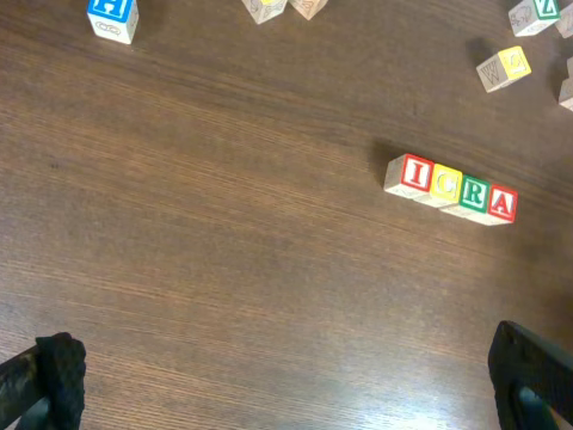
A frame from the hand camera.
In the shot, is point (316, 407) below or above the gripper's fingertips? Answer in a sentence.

Point (316, 407) appears below the gripper's fingertips in the shot.

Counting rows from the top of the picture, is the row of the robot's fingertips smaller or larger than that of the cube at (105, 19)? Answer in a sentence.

The row number is larger for the robot's fingertips.

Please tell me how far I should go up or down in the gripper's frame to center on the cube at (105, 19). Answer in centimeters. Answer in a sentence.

The up/down move of the end effector in its own frame that lines it up with the cube at (105, 19) is 7.7 cm up.

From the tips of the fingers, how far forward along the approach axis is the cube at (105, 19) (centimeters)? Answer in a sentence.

The approach-axis offset between the TCP and the cube at (105, 19) is 26.8 cm.

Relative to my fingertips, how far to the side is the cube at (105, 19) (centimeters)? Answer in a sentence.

Seen from the wrist camera, the cube at (105, 19) is offset from the fingertips by 13.4 cm left.

